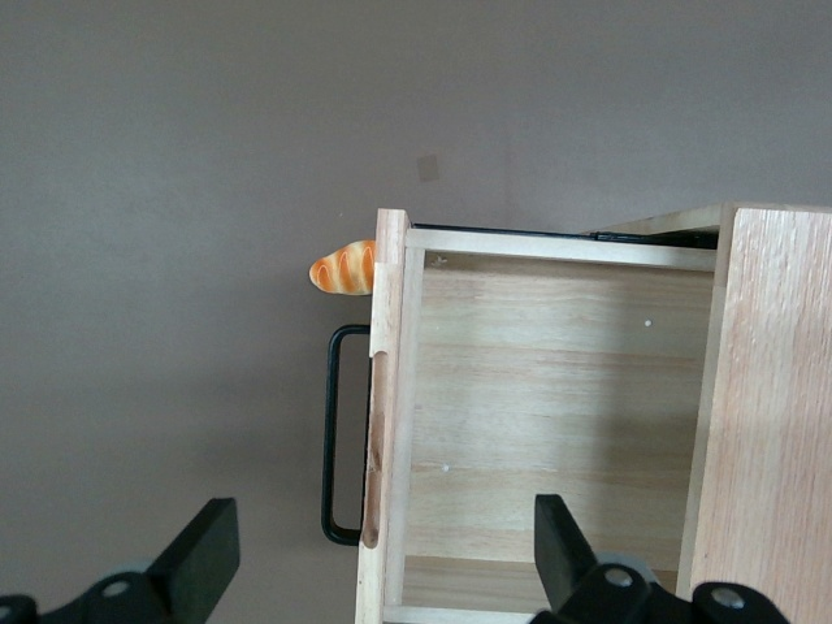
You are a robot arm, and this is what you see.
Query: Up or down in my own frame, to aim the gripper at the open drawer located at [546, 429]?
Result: down
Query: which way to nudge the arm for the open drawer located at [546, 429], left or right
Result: right
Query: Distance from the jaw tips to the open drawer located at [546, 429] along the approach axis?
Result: 25.0 cm
